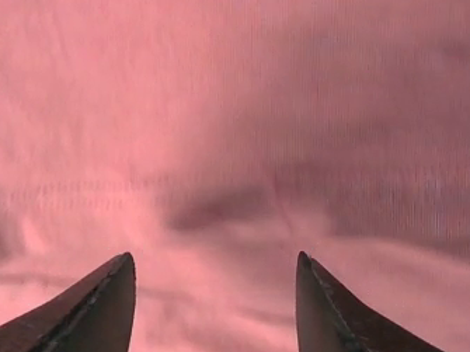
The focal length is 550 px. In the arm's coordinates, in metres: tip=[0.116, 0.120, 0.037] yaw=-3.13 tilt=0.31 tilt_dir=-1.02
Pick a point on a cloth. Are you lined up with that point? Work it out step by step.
Cloth: pixel (397, 75)
Spot straight below the gripper: (231, 209)
Gap right in the picture: about 0.044 m
Gap up in the picture: about 0.046 m
Picture right, in the arm's axes = (cos(yaw), sin(yaw)) = (cos(-3.13), sin(-3.13)) = (-1.000, -0.012)
Picture up, in the arm's axes = (-sin(yaw), cos(yaw)) = (0.012, -1.000)
Move = gap right * picture right + gap up * picture up = 0.044 * (-1.000, -0.012) + 0.046 * (0.012, -1.000) = (-0.043, -0.047) m
New position = tip + move = (0.116, 0.120) + (-0.043, -0.047) = (0.073, 0.073) m
Distance to move = sqrt((-0.043)^2 + (-0.047)^2) = 0.064 m
Lined up (within 0.02 m)? 0.064 >= 0.02, so no
